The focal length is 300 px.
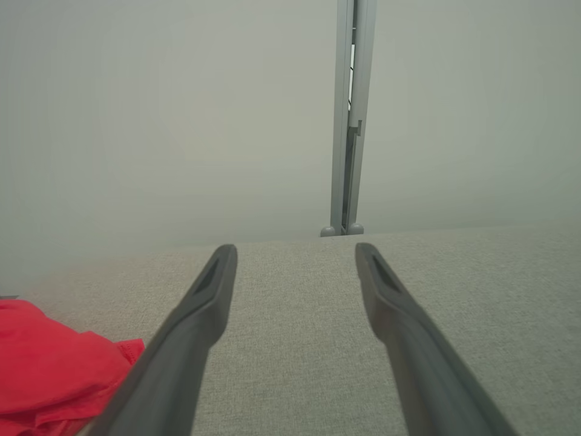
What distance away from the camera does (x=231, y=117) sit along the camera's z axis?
0.658 metres

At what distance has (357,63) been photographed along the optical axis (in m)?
0.629

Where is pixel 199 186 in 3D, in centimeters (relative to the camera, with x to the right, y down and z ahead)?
(-21.5, -7.4, 72.2)

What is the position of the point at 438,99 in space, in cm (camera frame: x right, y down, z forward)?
(33.1, -26.6, 65.9)

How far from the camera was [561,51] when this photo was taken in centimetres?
61.5

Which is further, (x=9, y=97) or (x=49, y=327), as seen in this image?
(x=9, y=97)

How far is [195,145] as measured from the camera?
679 millimetres

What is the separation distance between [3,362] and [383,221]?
751mm

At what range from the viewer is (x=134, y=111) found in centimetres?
64.4

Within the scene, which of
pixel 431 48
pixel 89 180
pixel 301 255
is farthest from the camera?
pixel 89 180

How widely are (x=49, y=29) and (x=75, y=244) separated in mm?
481

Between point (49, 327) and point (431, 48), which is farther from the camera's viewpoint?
point (431, 48)

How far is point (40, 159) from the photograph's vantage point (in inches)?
26.61

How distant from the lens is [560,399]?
212mm

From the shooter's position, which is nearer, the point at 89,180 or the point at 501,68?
the point at 501,68

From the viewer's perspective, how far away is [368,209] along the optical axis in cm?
77.9

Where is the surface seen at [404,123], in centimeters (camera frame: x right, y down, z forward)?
(26.3, -21.6, 68.2)

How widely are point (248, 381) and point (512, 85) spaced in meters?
0.797

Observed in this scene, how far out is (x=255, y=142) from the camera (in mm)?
682

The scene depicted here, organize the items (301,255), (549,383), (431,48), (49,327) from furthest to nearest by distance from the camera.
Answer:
(431,48)
(301,255)
(49,327)
(549,383)

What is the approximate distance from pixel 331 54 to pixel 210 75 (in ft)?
0.822

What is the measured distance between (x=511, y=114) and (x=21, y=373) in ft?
3.041

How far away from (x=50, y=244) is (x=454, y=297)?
0.921 metres
